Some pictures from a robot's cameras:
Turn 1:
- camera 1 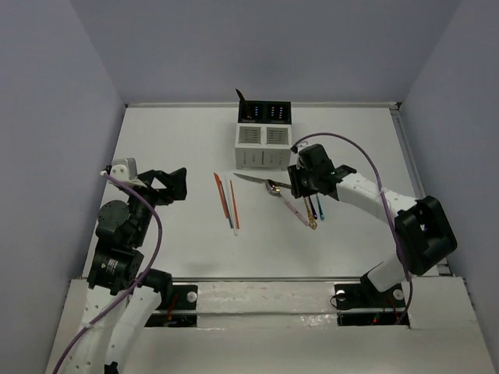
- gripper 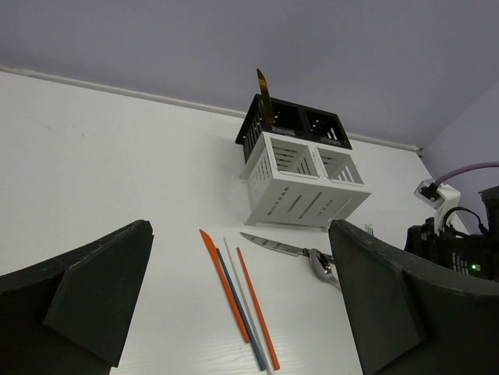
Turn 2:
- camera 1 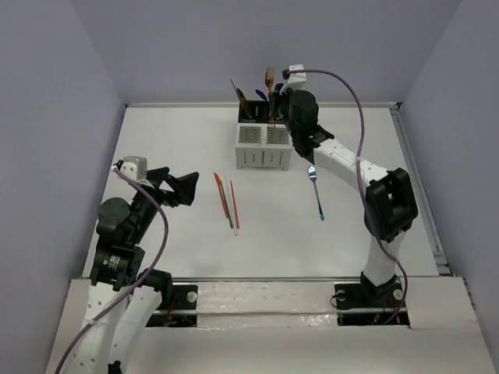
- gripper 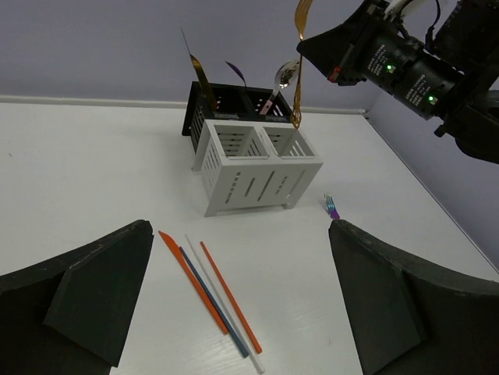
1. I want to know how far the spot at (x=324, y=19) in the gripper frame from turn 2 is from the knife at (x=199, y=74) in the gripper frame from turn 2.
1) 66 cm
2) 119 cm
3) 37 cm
3) 37 cm
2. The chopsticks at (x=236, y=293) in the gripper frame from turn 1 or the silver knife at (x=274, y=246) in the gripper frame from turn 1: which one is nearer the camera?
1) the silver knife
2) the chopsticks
2) the chopsticks
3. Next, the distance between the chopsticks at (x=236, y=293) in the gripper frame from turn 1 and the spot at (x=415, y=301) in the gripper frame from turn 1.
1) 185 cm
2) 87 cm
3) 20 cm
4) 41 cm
4) 41 cm
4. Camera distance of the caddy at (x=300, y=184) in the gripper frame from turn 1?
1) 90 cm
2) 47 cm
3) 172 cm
2) 47 cm
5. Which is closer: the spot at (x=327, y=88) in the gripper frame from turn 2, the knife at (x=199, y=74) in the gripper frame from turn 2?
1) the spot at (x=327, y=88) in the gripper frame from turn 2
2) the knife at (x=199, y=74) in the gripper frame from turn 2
2) the knife at (x=199, y=74) in the gripper frame from turn 2
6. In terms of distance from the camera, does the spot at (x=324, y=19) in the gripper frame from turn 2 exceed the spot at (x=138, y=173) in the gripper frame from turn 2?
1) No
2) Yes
2) Yes
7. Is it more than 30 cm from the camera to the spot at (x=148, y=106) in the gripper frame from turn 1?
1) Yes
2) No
1) Yes
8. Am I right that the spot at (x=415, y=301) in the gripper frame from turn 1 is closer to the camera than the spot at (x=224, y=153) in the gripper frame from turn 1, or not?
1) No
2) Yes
2) Yes
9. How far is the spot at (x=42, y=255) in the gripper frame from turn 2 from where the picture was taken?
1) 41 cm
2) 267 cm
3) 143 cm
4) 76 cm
1) 41 cm
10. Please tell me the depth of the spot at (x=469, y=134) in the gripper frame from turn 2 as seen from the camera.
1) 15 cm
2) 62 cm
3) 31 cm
3) 31 cm
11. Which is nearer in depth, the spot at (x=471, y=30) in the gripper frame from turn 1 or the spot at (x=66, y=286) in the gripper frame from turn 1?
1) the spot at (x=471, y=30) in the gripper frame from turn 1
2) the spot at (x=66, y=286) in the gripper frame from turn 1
2) the spot at (x=66, y=286) in the gripper frame from turn 1
